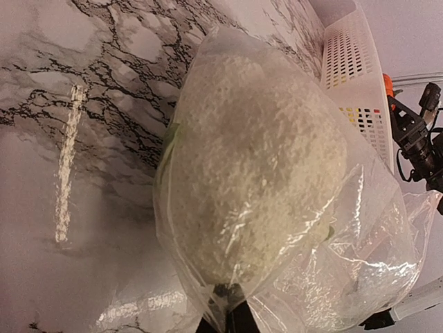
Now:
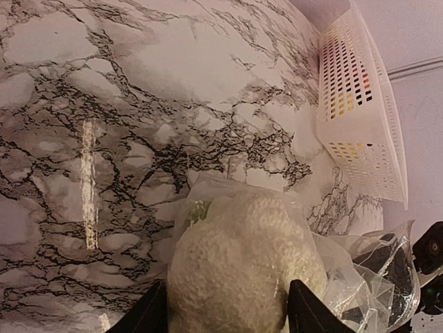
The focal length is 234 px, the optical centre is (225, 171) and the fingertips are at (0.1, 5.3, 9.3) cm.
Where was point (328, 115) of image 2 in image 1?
[330, 85]
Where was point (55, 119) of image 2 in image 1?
out of view
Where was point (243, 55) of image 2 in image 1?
[271, 14]
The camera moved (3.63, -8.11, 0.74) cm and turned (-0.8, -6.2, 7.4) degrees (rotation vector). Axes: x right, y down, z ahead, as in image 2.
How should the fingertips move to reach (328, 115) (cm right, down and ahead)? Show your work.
Match in image 1: (330, 85)
Lens distortion: too large to triangulate
Estimated depth ≈ 28.1 cm
Right of the camera ≈ 13.5 cm
Down from the camera ≈ -7.3 cm
Offset = (right, down, depth) - fingertips = (13.5, -7.3, 28.1) - (0.1, 5.3, 9.3) = (13.4, -12.6, 18.8) cm
Between the fingers? no
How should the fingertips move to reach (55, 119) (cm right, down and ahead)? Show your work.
Match in image 1: out of view, so can't triangulate
Estimated depth ≈ 9.9 cm
Right of the camera ≈ -9.1 cm
Down from the camera ≈ -2.7 cm
Offset = (right, down, depth) - fingertips = (-9.1, -2.7, 9.9) - (0.1, 5.3, 9.3) = (-9.2, -8.0, 0.6) cm
Between the fingers? no
